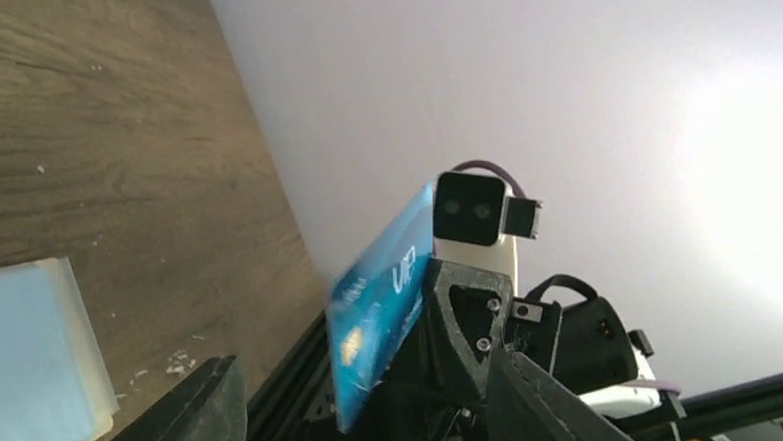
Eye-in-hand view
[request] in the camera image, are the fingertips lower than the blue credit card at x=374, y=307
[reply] Yes.
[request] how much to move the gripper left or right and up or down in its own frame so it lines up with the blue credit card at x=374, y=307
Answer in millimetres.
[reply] 3 millimeters to the right and 32 millimeters down.
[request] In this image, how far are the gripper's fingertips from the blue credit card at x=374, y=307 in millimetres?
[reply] ~74 millimeters.
